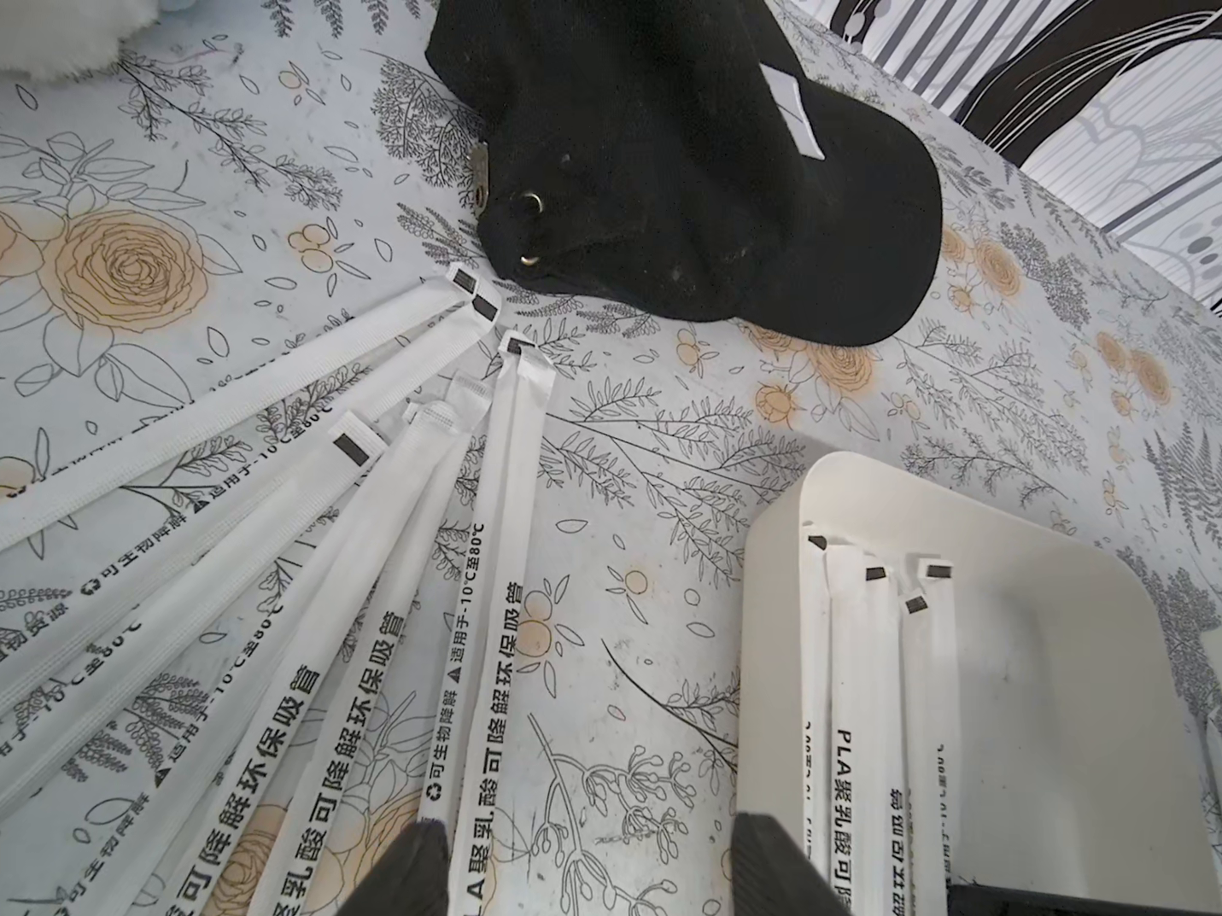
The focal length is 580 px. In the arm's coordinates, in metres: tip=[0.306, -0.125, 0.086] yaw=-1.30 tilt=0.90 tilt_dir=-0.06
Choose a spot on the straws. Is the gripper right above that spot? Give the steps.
Straws: at (488, 576)
Where the gripper would land: (480, 805)
Error right in the picture ≈ -0.001 m
Error up in the picture ≈ 0.060 m
Picture right, in the arm's axes = (cos(yaw), sin(yaw)) = (cos(-1.30), sin(-1.30)) = (0.267, -0.964)
Picture up, in the arm's axes = (-sin(yaw), cos(yaw)) = (0.964, 0.267)
Move = error right × picture right + error up × picture up = -0.001 × (0.267, -0.964) + 0.060 × (0.964, 0.267) = (0.058, 0.017) m
Target = tip + move = (0.306, -0.125) + (0.058, 0.017) = (0.364, -0.108) m
Distance to move = √(0.058² + 0.017²) = 0.060 m
Lined up (within 0.02 m)? 0.060 ≥ 0.02, so no
